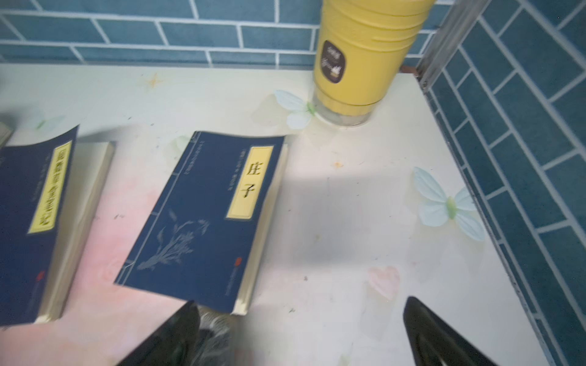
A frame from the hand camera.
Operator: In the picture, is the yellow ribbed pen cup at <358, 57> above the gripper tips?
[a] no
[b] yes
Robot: b
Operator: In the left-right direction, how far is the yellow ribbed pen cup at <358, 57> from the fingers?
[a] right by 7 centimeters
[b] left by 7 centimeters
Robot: a
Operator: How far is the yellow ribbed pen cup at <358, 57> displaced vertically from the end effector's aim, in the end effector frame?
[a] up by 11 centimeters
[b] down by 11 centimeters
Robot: a
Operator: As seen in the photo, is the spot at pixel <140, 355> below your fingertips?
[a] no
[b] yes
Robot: b
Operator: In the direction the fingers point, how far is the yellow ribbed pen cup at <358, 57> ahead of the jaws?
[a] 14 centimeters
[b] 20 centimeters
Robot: b
